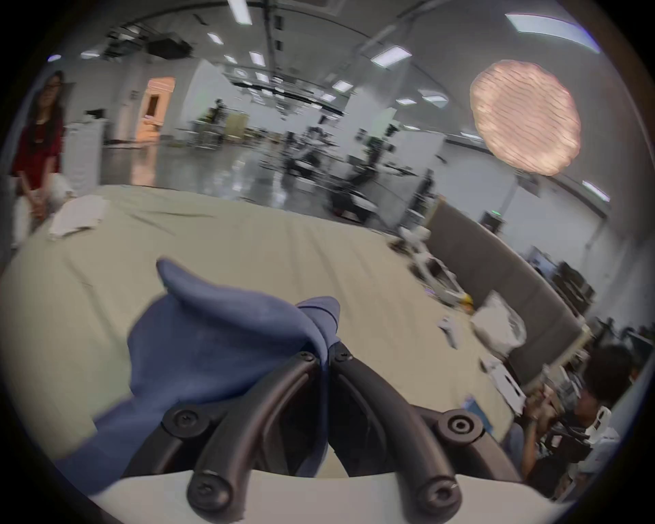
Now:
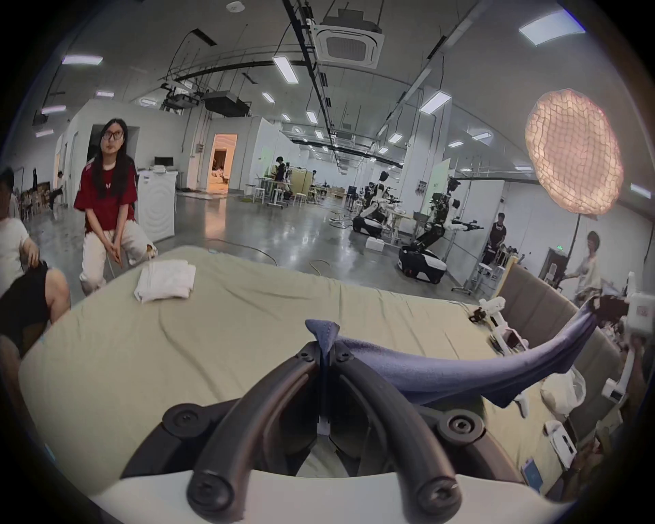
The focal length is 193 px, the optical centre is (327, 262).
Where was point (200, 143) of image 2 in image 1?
[134, 90]
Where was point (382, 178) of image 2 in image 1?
[320, 122]
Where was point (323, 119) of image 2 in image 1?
[270, 62]
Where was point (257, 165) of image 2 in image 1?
[192, 108]
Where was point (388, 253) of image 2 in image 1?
[318, 194]
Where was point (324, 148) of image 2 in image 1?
[267, 92]
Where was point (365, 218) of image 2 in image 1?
[298, 160]
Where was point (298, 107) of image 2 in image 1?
[245, 49]
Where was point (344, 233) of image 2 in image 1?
[275, 175]
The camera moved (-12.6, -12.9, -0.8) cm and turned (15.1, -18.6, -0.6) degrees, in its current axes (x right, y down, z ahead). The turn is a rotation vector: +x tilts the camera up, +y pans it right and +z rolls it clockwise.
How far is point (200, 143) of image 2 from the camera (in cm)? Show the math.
In image 1: (134, 90)
Lens distortion: too large to triangulate
Estimated depth ≈ 499.8 cm
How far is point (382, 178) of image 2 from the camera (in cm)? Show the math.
In image 1: (320, 122)
Lens distortion: too large to triangulate
Estimated depth ≈ 405.1 cm
